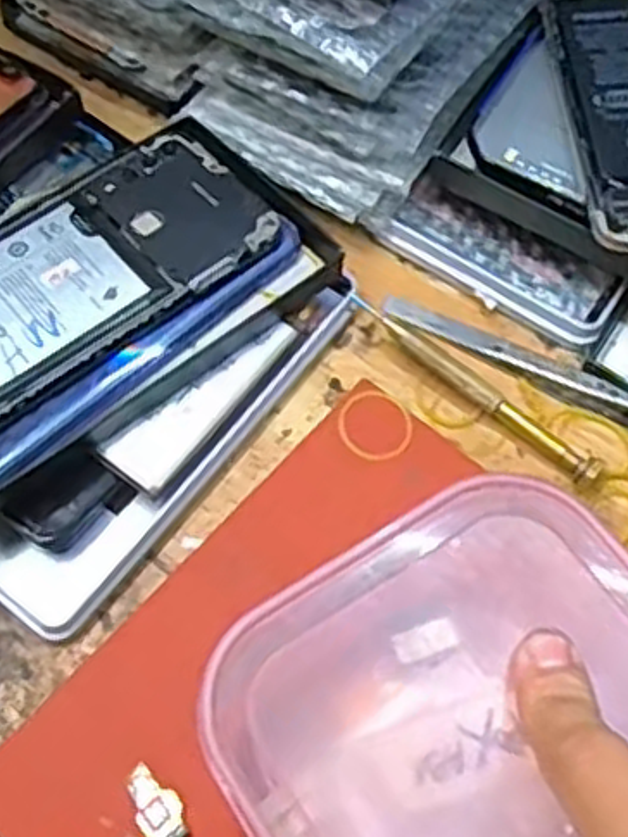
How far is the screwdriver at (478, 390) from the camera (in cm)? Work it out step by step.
Edges: (355, 299), (597, 479)
Real size parallel to the image plane ≈ 11.4 cm
Size in the image = √((597 − 355)² + (479 − 299)²) = 302 px
Focal length ≈ 1070 px
Distance from the camera = focal length × real size / size in the image = 1070 × 11.4 / 302 = 40.4 cm
